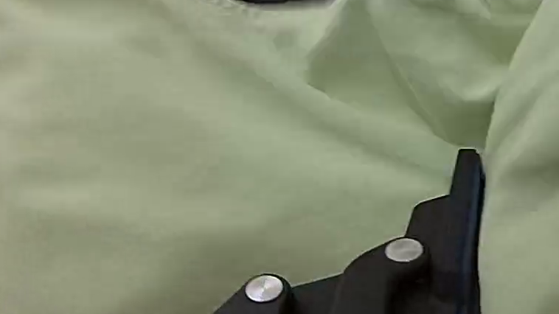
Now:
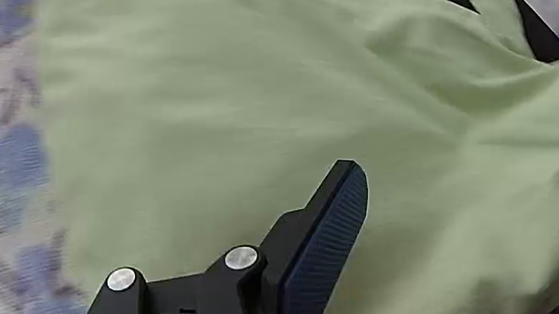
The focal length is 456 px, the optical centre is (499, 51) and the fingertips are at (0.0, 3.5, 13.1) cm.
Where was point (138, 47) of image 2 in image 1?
[23, 111]
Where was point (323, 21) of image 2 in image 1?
[247, 58]
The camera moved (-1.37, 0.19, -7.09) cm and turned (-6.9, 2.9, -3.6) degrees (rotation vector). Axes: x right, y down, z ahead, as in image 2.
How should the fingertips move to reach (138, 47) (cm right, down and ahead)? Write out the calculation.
Match in image 1: (23, 111)
Lens distortion: too large to triangulate
Estimated depth ~ 15.5 cm
Right of the camera ~ -16.0 cm
Down from the camera ~ -0.2 cm
From the fingertips = (right, down, depth) - fingertips = (-16.0, -0.2, 15.5) - (0.0, 3.5, 13.1) = (-16.0, -3.7, 2.4) cm
Would the fingertips close on that exact spot? no
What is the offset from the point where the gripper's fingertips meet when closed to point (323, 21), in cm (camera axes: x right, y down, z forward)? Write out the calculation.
Match in image 1: (247, 58)
Lens distortion: too large to triangulate
Estimated depth ~ 20.8 cm
Right of the camera ~ -8.5 cm
Down from the camera ~ -1.4 cm
From the fingertips = (right, down, depth) - fingertips = (-8.5, -1.4, 20.8) - (0.0, 3.5, 13.1) = (-8.5, -4.9, 7.7) cm
Would the fingertips close on that exact spot? no
